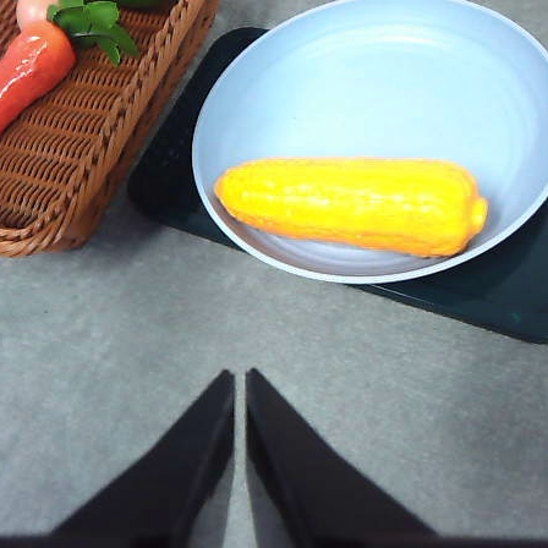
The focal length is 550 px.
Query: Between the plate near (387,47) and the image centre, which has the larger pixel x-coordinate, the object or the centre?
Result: the object
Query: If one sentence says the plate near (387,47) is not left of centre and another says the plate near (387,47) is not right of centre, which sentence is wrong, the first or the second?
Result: the second
